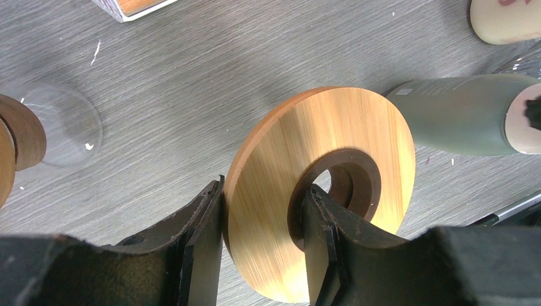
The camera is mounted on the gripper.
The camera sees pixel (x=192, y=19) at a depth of 27.1cm.
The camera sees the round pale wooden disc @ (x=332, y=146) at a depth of 13.2cm.
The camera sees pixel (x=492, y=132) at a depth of 19.1cm.
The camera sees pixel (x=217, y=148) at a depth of 30.1cm.
